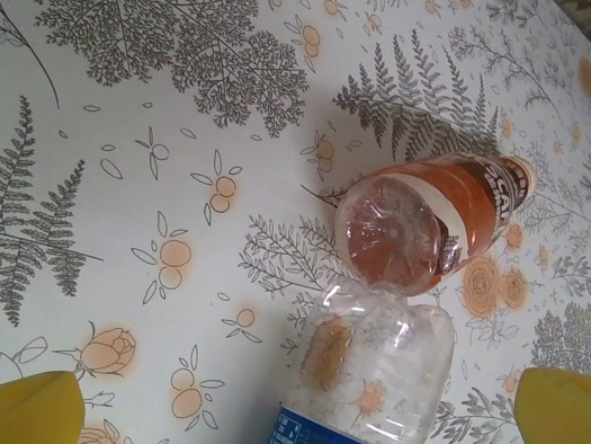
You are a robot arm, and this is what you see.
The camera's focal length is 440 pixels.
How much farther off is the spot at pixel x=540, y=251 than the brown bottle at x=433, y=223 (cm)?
Measured from the camera, the spot at pixel x=540, y=251 sits behind the brown bottle at x=433, y=223 by 17.3 cm.
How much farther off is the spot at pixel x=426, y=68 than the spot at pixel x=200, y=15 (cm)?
Measured from the camera, the spot at pixel x=426, y=68 sits behind the spot at pixel x=200, y=15 by 8.7 cm.
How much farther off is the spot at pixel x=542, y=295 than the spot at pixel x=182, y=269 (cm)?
Measured from the camera, the spot at pixel x=542, y=295 sits behind the spot at pixel x=182, y=269 by 16.2 cm.
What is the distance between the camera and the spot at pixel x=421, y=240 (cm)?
Looking through the camera, the spot at pixel x=421, y=240 is about 17.8 cm away.
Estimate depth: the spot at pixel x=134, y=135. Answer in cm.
Seen from the camera, the spot at pixel x=134, y=135 lies at a depth of 17.3 cm.
